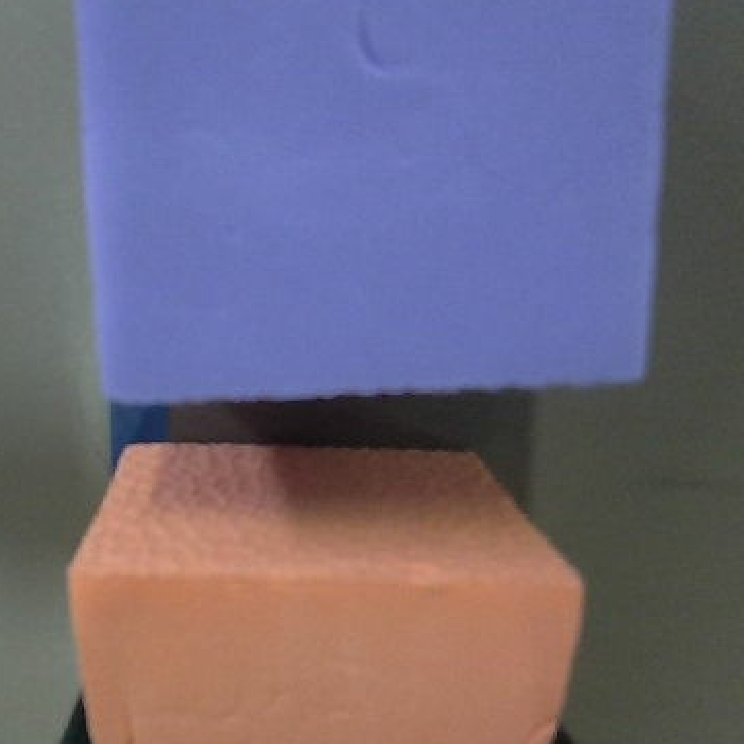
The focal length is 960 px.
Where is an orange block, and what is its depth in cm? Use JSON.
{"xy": [325, 634], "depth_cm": 11.0}
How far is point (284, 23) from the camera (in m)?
0.09
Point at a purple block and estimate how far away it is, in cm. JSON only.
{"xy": [366, 181], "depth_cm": 9.6}
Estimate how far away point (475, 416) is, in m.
0.16
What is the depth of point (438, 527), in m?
0.12
